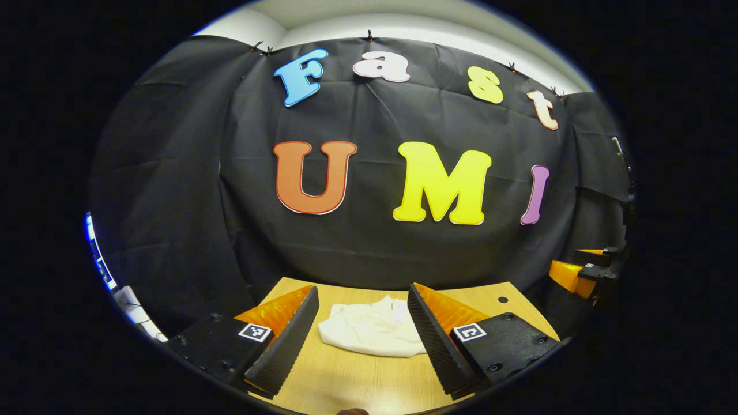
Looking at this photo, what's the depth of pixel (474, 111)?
~50.6 cm

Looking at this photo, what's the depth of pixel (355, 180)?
~58.5 cm

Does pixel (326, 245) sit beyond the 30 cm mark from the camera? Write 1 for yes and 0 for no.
1

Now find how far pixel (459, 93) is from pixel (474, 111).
~10.0 cm

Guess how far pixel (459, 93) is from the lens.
~49.5 cm

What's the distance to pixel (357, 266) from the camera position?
~64.3 cm

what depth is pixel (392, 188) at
~58.3 cm

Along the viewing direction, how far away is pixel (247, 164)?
~58.6 cm

